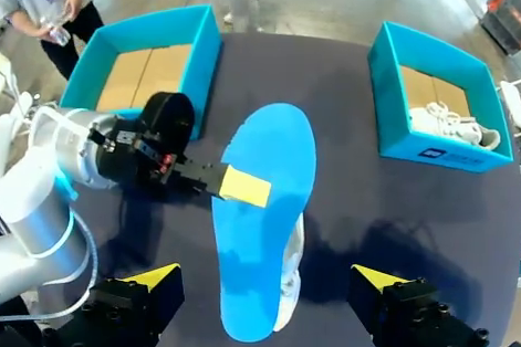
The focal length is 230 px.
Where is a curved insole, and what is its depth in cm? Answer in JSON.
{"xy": [271, 147], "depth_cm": 21.9}
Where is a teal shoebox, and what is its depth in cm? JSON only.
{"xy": [399, 45], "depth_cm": 45.2}
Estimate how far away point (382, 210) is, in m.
0.46
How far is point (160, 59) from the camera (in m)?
0.54
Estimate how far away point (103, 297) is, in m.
0.06
